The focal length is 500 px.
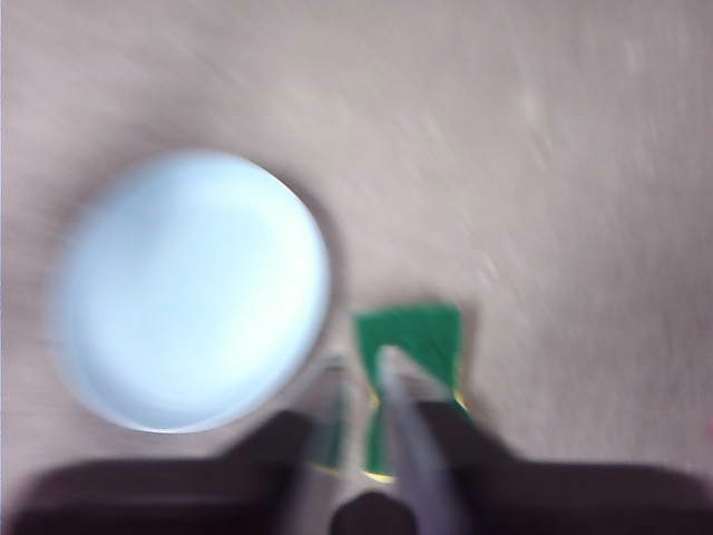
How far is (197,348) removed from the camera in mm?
356

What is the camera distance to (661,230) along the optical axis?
0.337 meters

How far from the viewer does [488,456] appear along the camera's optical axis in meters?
0.080

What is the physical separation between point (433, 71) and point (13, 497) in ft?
1.460

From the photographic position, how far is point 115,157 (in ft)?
1.429

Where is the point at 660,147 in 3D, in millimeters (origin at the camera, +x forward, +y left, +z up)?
(357, -208, 84)

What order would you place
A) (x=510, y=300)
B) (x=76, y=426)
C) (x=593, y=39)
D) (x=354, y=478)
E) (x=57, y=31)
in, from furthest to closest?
(x=57, y=31)
(x=593, y=39)
(x=76, y=426)
(x=510, y=300)
(x=354, y=478)

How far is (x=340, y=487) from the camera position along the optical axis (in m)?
0.317

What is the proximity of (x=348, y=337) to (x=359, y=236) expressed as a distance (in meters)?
0.076

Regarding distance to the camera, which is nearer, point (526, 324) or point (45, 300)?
point (526, 324)

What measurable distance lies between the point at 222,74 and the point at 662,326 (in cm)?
39.9

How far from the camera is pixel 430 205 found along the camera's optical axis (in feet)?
1.222

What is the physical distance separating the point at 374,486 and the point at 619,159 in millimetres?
279

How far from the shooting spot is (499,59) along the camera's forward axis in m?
0.406

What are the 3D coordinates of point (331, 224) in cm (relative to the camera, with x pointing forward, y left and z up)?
(38.2, 2.6, 3.2)

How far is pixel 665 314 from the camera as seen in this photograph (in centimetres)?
31.8

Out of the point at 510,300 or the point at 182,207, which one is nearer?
the point at 510,300

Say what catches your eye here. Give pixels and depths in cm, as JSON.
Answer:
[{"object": "cloth", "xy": [411, 346], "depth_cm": 30.2}, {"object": "plate", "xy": [188, 290], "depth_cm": 37.3}]
